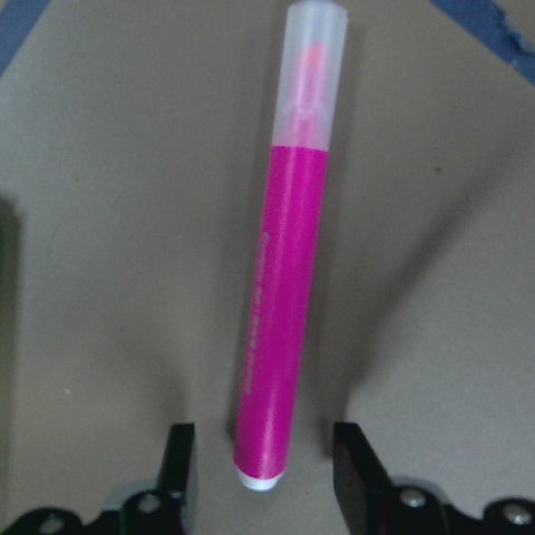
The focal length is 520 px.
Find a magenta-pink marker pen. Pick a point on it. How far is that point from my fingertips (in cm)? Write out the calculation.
Where the fingertips would meet: pixel (263, 454), depth ≈ 16.0 cm
Magenta-pink marker pen: pixel (315, 28), depth ≈ 12.8 cm
Ahead = object depth − fingertip depth = 12.8 − 16.0 = -3.2 cm
Right of the fingertips ≈ 1.1 cm
Down from the fingertips ≈ -11.7 cm
Straight-line distance = √(ahead² + right² + down²) = √((-3.2)² + 1.1² + (-11.7)²) = 12.2 cm
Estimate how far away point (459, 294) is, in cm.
14.6
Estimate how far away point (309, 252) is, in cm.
13.7
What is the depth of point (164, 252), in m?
0.152
